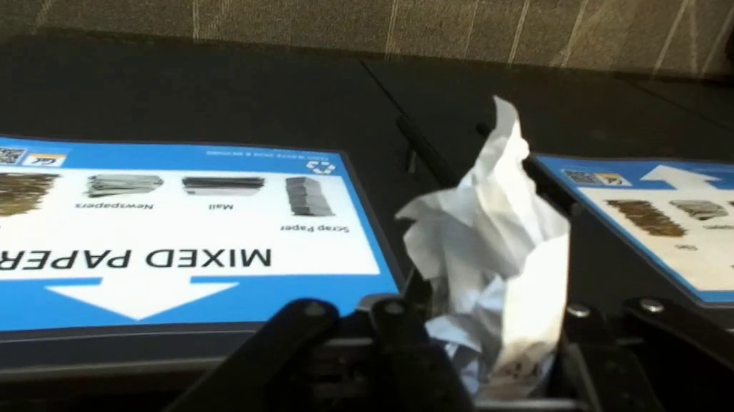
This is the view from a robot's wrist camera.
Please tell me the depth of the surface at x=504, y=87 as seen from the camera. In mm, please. 762 mm, roughly.
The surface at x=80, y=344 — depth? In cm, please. The camera is 22.8 cm from the surface at x=80, y=344.
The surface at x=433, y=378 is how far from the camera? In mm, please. That's 91 mm.
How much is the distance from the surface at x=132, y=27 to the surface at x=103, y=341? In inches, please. Approximately 25.9 in.
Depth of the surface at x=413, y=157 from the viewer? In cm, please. It's about 44.9 cm away.
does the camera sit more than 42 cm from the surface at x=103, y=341 no
